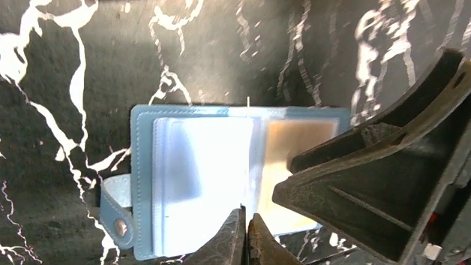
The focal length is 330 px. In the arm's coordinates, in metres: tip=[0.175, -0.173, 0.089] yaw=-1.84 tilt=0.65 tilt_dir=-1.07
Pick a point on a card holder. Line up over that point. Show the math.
Card holder: at (211, 152)
Going straight down, the gripper lands at: (196, 166)
Offset right in the picture: about 0.010 m
Offset up in the picture: about 0.008 m
Picture right, in the arm's axes = (cos(yaw), sin(yaw)) = (cos(-1.84), sin(-1.84)) = (-0.266, -0.964)
Picture up, in the arm's axes = (-sin(yaw), cos(yaw)) = (0.964, -0.266)
Move = offset right * picture right + offset up * picture up = 0.010 * (-0.266, -0.964) + 0.008 * (0.964, -0.266) = (0.005, -0.012) m
Target = tip + move = (0.175, -0.173) + (0.005, -0.012) = (0.180, -0.185) m
Length of the move = sqrt(0.005^2 + (-0.012)^2) = 0.013 m
Lined up already (within 0.02 m)? 0.013 < 0.02, so yes
